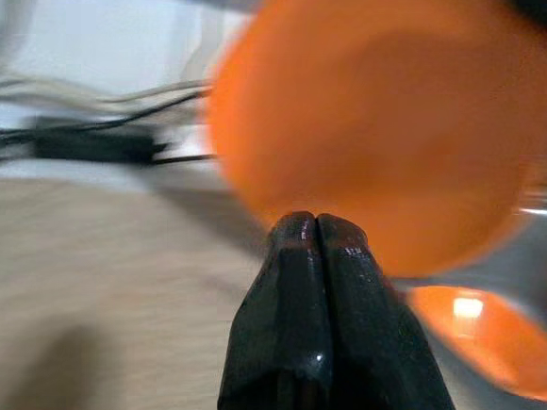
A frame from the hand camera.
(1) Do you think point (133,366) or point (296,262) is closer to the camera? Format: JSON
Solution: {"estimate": "point (296,262)"}
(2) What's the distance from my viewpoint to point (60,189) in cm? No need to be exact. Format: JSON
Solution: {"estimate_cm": 33}
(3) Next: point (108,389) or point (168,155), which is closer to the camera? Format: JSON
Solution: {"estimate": "point (108,389)"}
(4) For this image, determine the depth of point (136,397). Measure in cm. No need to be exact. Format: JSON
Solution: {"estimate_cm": 15}
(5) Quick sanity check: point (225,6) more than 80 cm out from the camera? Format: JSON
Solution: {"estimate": false}
